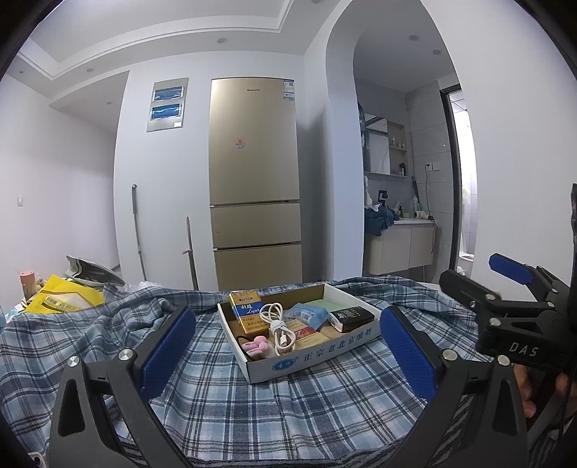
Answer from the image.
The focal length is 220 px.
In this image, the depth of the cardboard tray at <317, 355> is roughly 0.268 m.
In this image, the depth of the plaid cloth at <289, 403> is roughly 0.200 m.
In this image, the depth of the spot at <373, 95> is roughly 1.797 m.
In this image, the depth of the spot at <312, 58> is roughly 1.405 m.
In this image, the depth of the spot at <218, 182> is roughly 1.157 m.
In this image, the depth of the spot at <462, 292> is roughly 0.111 m.
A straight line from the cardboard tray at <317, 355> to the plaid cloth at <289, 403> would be 0.084 m long.
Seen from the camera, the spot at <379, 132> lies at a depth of 1.843 m.
